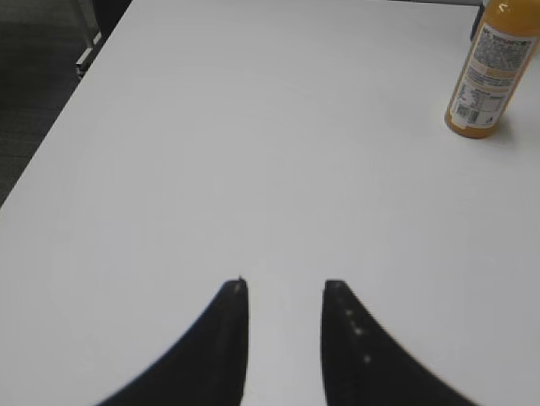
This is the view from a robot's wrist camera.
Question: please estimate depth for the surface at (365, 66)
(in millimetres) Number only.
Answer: 575

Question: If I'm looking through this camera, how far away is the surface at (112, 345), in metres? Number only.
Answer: 0.365

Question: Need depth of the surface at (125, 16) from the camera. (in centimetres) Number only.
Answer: 67.6

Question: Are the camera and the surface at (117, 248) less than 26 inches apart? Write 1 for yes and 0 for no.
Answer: 1

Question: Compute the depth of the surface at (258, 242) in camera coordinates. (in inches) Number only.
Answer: 16.5

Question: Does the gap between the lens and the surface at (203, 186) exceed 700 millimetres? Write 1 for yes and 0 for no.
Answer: 0

